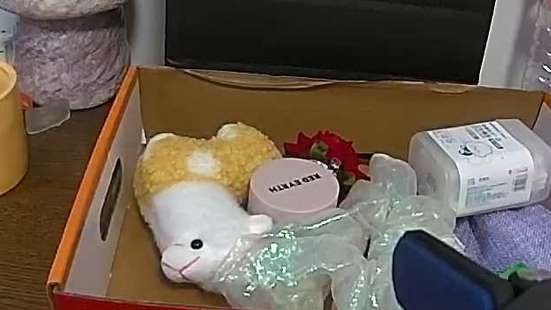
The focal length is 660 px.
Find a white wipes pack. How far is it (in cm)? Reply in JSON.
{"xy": [482, 167], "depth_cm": 37.0}
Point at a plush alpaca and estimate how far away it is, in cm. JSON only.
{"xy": [193, 199], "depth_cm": 37.9}
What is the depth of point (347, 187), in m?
0.400
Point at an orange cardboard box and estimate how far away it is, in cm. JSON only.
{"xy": [97, 199], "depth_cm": 36.7}
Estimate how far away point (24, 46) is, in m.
0.557
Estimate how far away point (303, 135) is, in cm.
44.7
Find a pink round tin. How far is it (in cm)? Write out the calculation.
Location: (294, 186)
Opposite edges: (248, 191), (338, 191)
Apparent size = 338 - 248 = 90 px
Actual size ~ 5.5 cm
Distance from the camera = focal length * actual size / apparent size = 660 * 5.5 / 90 = 40.3 cm
